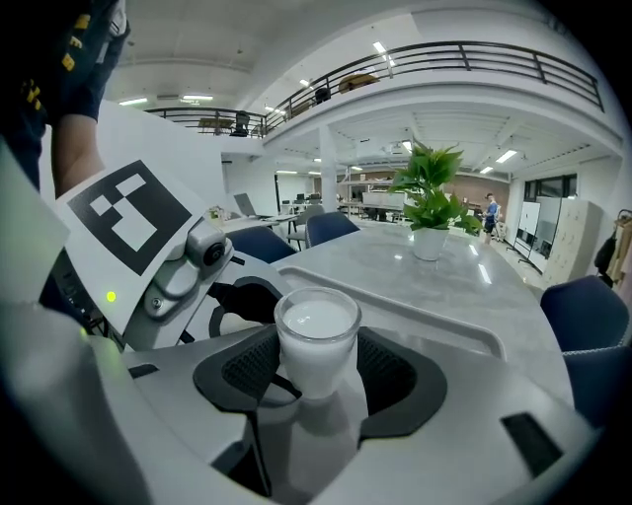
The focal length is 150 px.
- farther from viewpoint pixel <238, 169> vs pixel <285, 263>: Pixel <238, 169>.
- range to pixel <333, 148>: 2617 mm.
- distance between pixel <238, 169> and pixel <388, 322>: 5850 mm.
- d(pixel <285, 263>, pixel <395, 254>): 331 mm.
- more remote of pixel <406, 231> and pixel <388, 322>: Pixel <406, 231>.
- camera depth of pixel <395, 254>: 430 mm.
